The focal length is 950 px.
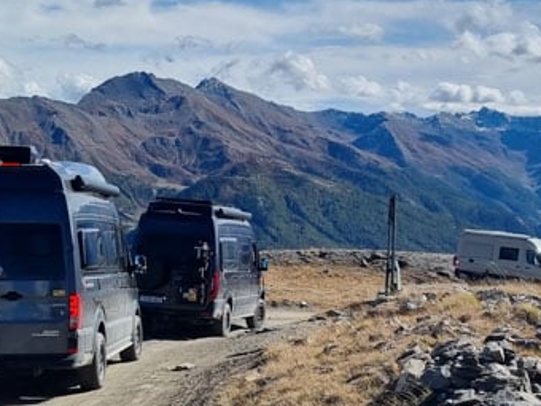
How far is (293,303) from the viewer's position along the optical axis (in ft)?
129

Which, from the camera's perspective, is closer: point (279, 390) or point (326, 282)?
point (279, 390)

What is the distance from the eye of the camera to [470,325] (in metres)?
18.1

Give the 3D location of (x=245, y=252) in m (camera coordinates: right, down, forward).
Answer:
(-0.66, 1.40, 26.99)

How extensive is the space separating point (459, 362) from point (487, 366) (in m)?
0.53

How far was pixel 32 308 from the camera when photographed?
46.3 feet

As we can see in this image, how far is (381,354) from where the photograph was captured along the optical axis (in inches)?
600

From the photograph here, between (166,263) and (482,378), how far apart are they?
13585mm

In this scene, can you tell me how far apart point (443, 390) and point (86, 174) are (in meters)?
7.68

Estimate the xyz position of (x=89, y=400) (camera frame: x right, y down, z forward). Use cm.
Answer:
(-265, 292, 1434)

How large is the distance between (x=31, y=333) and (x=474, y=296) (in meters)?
14.2

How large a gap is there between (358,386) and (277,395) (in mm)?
1113

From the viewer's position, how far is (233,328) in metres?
27.1

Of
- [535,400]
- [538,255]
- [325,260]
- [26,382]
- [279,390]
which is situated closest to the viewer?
[535,400]

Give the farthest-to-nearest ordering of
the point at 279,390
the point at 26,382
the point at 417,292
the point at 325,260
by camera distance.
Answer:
the point at 325,260, the point at 417,292, the point at 26,382, the point at 279,390

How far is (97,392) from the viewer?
15.1m

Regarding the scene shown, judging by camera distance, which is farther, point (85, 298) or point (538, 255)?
point (538, 255)

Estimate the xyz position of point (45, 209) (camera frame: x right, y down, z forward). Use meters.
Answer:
(-3.33, 0.10, 14.45)

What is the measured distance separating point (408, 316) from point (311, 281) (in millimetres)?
29417

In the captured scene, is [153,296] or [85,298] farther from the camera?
[153,296]

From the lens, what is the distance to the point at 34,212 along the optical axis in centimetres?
1443

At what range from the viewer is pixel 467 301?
2348 cm

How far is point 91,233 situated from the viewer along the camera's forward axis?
1560 centimetres
